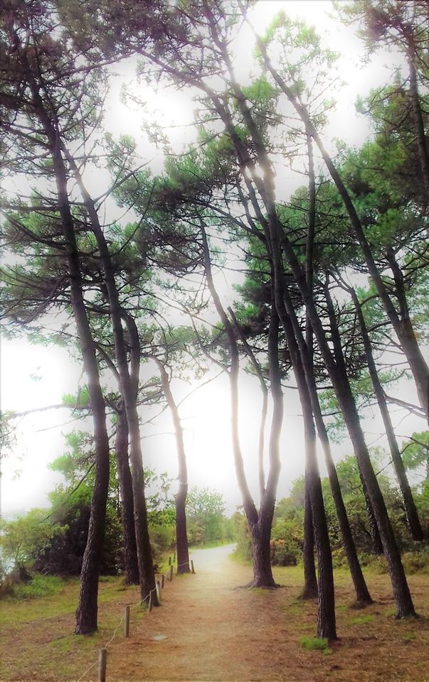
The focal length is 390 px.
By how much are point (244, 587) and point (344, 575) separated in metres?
2.91

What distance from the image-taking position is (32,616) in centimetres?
859

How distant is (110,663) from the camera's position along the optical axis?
501cm

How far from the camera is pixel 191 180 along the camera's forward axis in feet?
31.6

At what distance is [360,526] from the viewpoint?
12.6 meters

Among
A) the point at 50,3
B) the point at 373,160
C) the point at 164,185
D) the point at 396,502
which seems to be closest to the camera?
the point at 50,3

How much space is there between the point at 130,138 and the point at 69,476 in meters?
12.9

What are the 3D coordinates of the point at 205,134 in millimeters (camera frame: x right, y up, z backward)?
(-209, 5053, -9625)

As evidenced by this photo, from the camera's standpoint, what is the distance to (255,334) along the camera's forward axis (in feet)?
42.2

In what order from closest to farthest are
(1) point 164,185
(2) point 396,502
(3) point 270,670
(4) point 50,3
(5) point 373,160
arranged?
1. (3) point 270,670
2. (4) point 50,3
3. (5) point 373,160
4. (1) point 164,185
5. (2) point 396,502

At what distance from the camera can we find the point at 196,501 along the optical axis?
3328 cm

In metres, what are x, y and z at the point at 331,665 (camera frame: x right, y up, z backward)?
(1.35, -3.77, -4.57)

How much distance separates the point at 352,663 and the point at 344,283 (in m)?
9.18

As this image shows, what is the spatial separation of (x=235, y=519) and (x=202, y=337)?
15.3 meters

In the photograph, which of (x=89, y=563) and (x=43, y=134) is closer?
(x=89, y=563)

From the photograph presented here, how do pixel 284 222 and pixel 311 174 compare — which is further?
pixel 284 222

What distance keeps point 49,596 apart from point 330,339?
10.6m

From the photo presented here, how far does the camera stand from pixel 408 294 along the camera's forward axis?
12.0 metres

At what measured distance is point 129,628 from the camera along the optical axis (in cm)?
668

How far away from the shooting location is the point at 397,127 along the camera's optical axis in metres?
6.34

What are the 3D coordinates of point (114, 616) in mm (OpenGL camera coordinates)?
(-1964, -5411, -7707)

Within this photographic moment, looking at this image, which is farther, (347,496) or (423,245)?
(347,496)

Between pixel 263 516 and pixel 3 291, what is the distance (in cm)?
864
